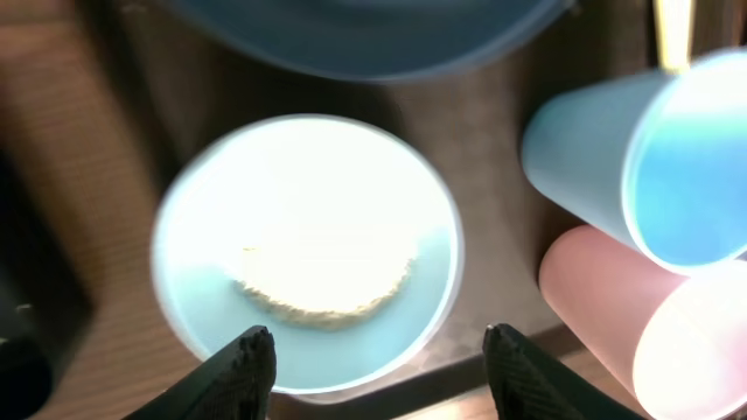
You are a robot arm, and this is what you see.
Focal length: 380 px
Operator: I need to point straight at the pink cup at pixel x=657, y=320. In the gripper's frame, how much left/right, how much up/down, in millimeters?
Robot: right 113 / down 33
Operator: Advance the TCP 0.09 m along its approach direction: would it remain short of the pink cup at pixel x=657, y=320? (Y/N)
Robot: N
